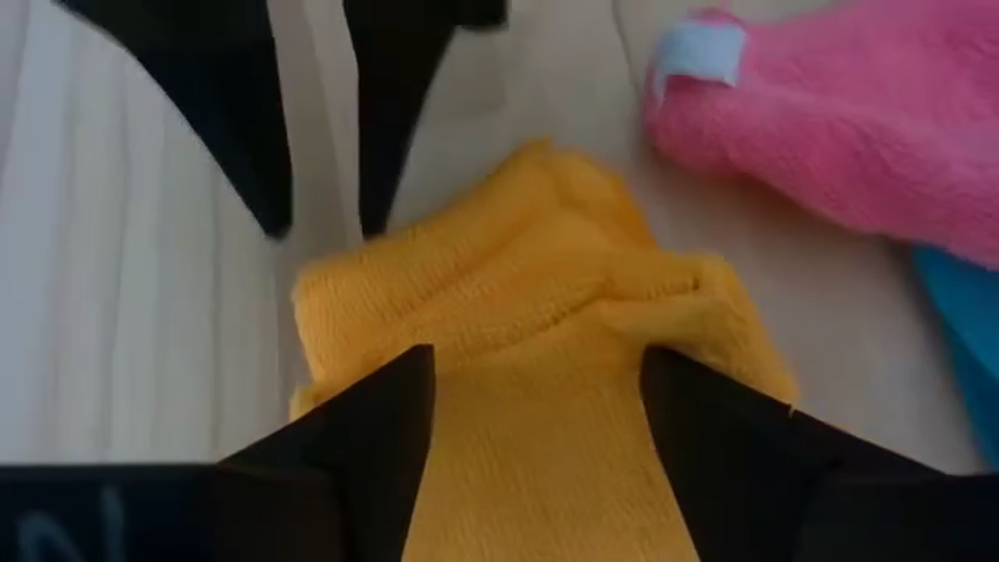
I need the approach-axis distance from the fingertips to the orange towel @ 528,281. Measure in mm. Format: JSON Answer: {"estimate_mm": 21}
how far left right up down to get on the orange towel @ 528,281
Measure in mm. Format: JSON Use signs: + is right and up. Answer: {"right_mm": -4, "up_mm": 14}
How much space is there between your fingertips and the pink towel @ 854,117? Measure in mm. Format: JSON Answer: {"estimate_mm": 108}
